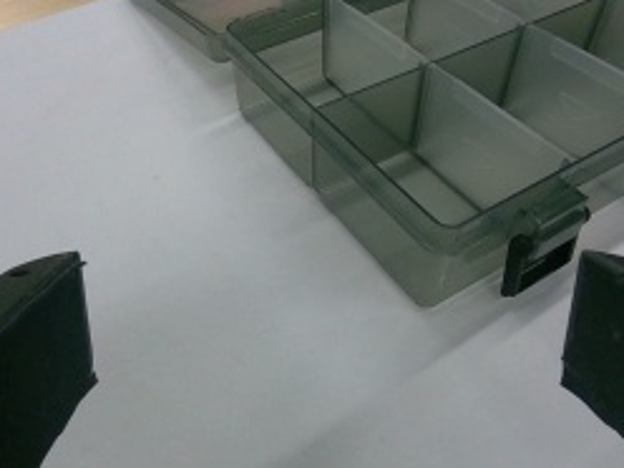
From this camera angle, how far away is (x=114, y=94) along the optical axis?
25.6 centimetres

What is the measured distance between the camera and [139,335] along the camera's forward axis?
0.560 feet

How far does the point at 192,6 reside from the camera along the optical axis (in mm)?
309

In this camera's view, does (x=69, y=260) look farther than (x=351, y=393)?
No

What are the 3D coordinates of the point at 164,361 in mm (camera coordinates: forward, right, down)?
(165, -45, 39)

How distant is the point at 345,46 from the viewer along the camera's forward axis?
23.2cm

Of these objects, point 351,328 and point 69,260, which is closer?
point 69,260

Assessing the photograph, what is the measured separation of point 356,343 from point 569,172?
0.261 feet

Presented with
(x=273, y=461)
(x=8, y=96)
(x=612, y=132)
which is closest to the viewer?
(x=273, y=461)

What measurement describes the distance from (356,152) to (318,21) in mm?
98

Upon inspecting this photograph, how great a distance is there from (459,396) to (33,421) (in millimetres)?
119

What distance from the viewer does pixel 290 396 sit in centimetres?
15.8

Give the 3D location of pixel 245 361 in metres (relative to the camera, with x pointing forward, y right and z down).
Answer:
(0.166, -0.020, 0.039)

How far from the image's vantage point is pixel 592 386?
0.094m

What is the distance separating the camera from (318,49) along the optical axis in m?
0.243

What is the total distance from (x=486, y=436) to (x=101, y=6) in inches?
11.93

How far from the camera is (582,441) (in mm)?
151

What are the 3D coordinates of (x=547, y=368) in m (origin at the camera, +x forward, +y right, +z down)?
(0.165, 0.070, 0.040)

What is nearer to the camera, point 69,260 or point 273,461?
point 69,260

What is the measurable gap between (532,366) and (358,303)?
55 millimetres

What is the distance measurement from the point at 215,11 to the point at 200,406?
232 mm

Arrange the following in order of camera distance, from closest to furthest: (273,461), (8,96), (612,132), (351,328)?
(273,461) → (351,328) → (612,132) → (8,96)

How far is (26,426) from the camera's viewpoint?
7.2cm
